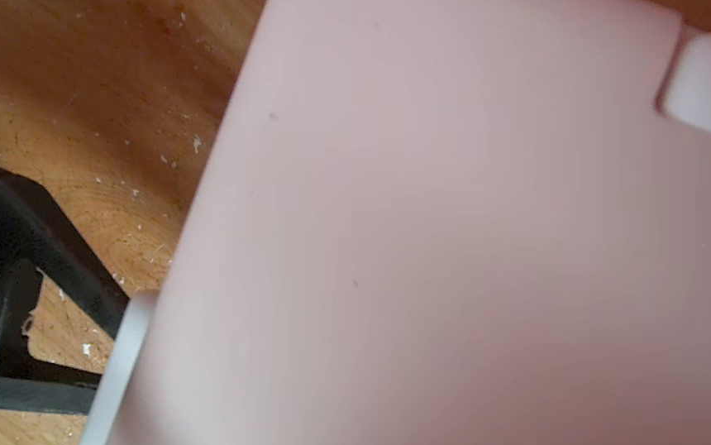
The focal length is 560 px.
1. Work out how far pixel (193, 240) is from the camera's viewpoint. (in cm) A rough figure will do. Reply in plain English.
In camera coordinates, pixel (193, 240) has a depth of 11 cm.
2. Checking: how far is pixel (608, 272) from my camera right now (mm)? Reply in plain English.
In camera coordinates, pixel (608, 272) has a depth of 93 mm.
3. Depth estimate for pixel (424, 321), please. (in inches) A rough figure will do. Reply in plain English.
The depth of pixel (424, 321) is 4 in.
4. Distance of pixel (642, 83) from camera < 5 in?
yes
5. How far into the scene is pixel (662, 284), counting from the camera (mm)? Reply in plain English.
Pixel (662, 284) is at a depth of 91 mm.
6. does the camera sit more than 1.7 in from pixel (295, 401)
yes
